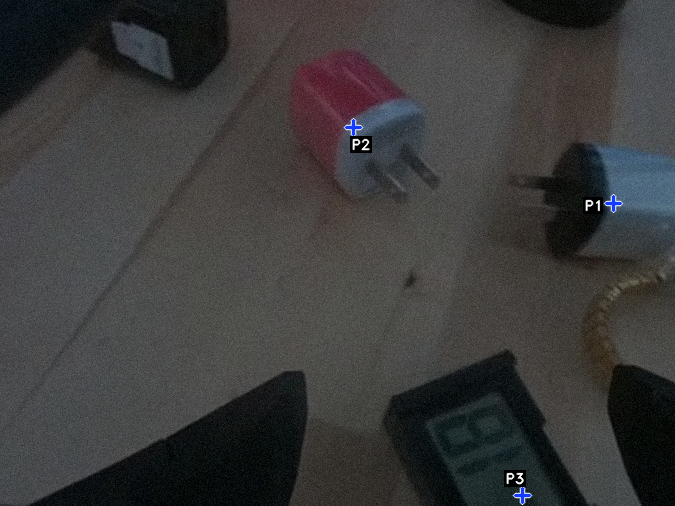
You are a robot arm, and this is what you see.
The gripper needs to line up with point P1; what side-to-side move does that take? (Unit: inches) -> 1.8 inches right
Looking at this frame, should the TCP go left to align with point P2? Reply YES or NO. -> YES
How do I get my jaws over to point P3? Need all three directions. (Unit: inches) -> 0.6 inches right; 1.1 inches down; 0.2 inches forward
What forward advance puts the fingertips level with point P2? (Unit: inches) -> approx. 2.5 inches
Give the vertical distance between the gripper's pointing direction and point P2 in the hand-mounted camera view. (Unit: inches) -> 1.9 inches up
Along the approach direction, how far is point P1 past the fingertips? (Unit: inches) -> approx. 2.4 inches
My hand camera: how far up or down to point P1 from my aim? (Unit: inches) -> 1.1 inches up
